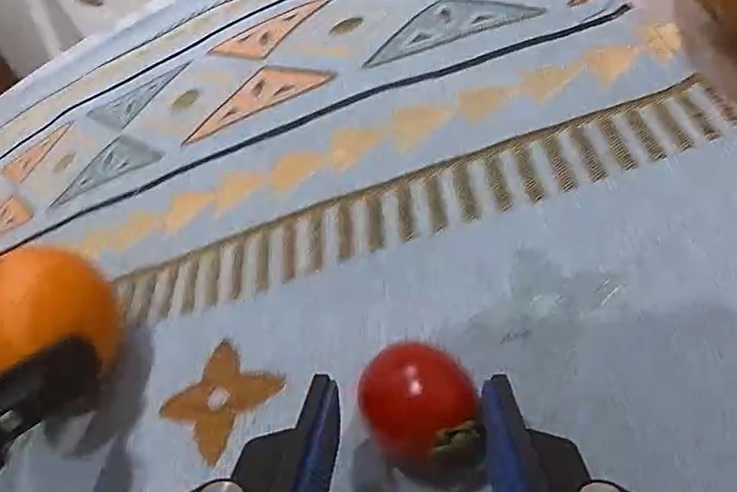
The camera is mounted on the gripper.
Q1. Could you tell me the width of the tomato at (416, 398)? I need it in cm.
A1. About 2.4 cm across.

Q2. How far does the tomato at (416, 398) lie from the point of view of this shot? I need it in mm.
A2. The depth is 115 mm.

